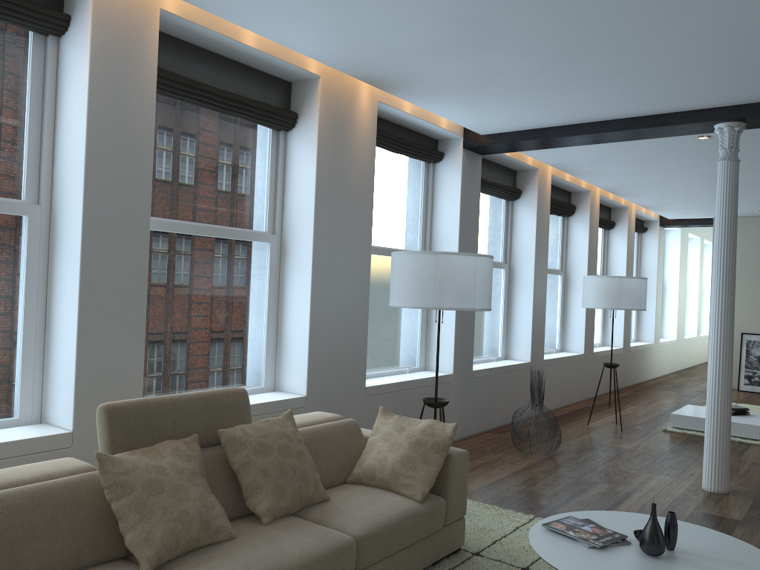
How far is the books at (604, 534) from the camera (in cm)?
298.0
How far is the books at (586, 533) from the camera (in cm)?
297.2
